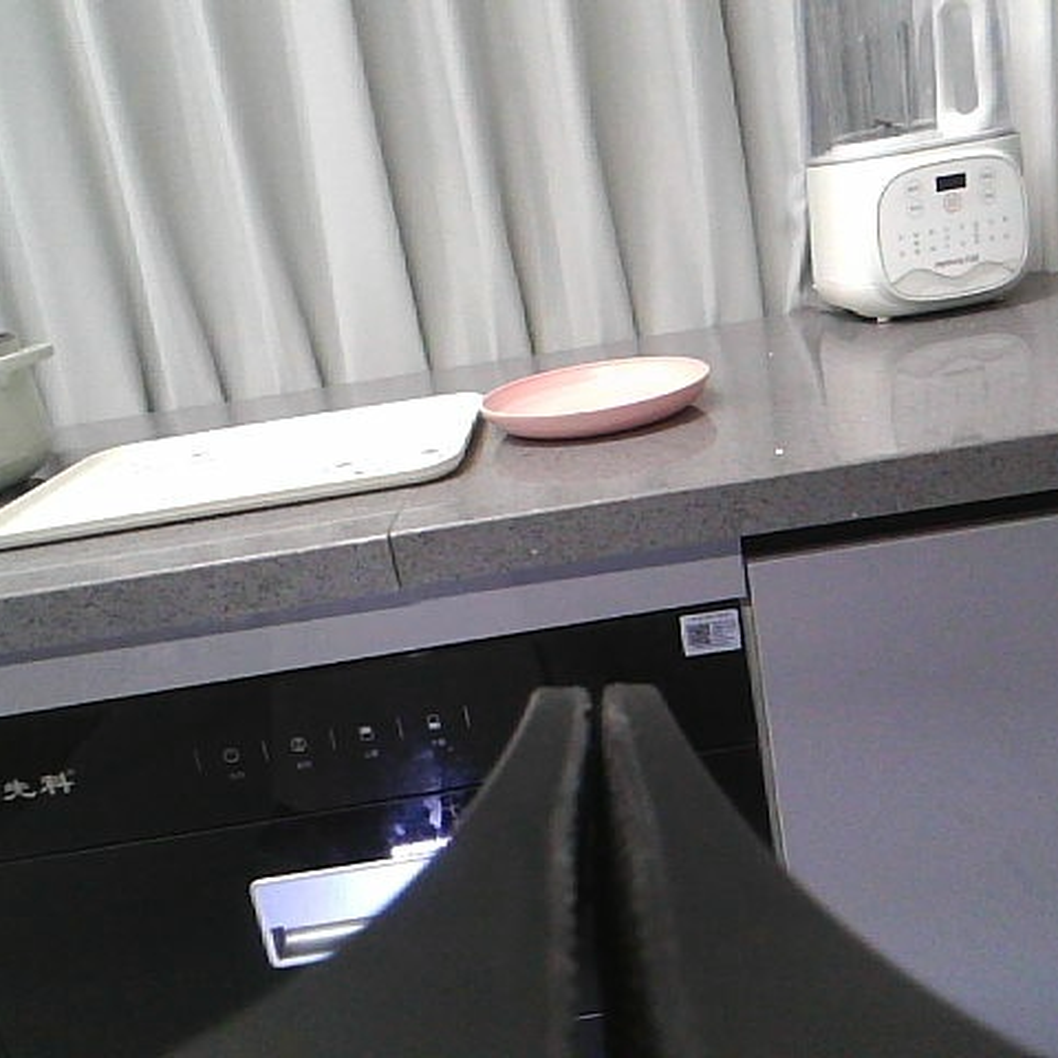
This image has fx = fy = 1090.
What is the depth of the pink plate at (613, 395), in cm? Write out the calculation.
True size ≈ 18.7 cm
Edges: (487, 419), (706, 378)
Size in the image = √((706 − 487)² + (419 − 378)²) = 223 px
Depth = focal length × true size / size in the image = 1090 × 18.7 / 223 = 91.4 cm
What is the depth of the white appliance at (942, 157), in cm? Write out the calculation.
True size ≈ 22.3 cm
Edges: (809, 160), (1018, 156)
Size in the image = √((1018 − 809)² + (160 − 156)²) = 209 px
Depth = focal length × true size / size in the image = 1090 × 22.3 / 209 = 116.3 cm
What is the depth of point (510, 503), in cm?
74.8
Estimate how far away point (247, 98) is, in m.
1.236
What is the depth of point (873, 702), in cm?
79.3
